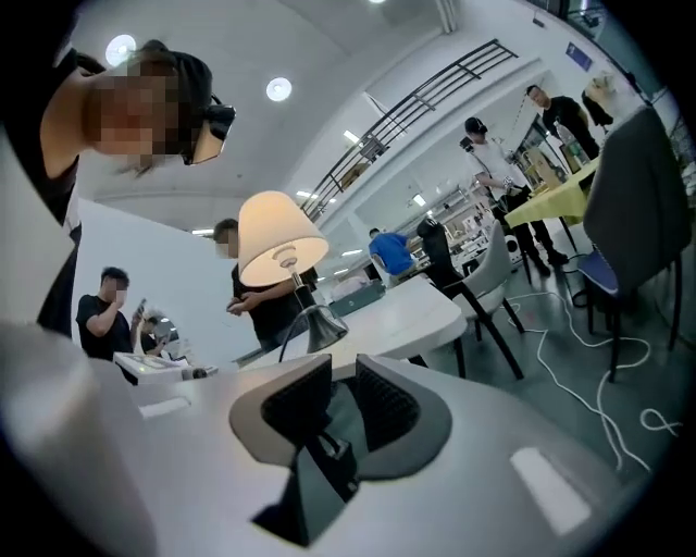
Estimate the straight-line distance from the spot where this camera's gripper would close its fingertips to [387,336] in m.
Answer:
0.11

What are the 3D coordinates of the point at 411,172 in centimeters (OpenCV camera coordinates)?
(130.7, -202.7, 280.4)

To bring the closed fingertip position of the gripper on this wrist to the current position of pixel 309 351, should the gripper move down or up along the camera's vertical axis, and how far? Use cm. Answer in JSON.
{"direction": "down", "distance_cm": 10.2}

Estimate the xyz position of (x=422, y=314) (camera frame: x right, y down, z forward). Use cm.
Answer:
(9.9, 5.1, 19.7)

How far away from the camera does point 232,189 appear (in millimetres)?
4612

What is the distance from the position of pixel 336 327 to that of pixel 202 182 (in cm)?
636.2

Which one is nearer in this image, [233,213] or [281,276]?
[281,276]

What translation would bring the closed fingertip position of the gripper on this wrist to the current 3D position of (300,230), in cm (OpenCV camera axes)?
(-7.6, -13.8, 18.8)

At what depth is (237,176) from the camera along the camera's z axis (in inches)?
167.80

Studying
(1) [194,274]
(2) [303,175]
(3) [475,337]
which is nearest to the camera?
(3) [475,337]

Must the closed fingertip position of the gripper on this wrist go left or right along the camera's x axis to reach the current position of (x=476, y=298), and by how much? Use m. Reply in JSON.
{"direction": "right", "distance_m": 0.599}

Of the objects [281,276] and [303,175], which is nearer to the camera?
[281,276]

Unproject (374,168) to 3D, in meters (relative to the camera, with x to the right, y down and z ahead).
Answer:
(0.554, -2.015, 2.748)

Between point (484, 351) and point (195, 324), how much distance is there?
2.74 m

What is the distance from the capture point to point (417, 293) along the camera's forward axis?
366mm

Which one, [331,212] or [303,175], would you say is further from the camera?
[303,175]

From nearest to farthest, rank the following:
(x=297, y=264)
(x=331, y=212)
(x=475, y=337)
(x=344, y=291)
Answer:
(x=297, y=264) < (x=344, y=291) < (x=475, y=337) < (x=331, y=212)

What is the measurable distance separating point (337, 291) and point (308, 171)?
19.159 feet

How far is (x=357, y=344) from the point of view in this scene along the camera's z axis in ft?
0.73

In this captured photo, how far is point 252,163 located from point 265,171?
0.49 meters

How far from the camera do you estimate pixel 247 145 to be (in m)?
3.48

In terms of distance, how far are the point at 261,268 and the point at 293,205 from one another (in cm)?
16.2

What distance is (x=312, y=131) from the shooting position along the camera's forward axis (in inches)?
136.80

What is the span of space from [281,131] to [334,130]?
1.55 meters

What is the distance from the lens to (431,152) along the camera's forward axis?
92.47 inches

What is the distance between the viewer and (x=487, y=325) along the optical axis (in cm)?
59.7

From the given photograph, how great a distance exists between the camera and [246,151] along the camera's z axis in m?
3.64
